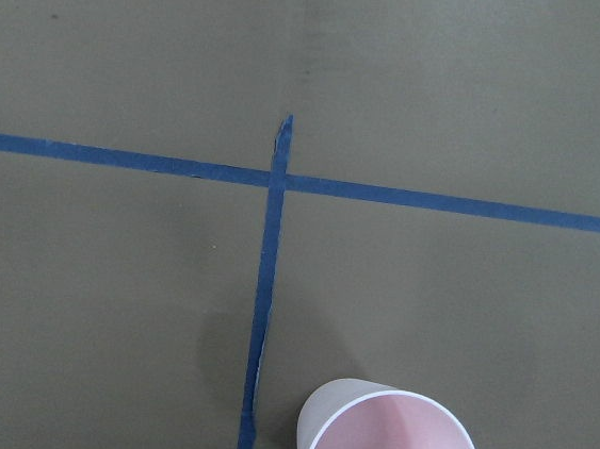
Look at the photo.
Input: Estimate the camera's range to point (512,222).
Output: 31.4 centimeters
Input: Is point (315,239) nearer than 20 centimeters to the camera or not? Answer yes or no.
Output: no
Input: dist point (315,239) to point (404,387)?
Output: 10.1 centimeters
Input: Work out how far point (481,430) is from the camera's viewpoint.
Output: 29.6 centimeters
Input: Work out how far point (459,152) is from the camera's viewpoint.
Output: 31.4 centimeters
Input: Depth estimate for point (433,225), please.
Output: 30.6 centimeters
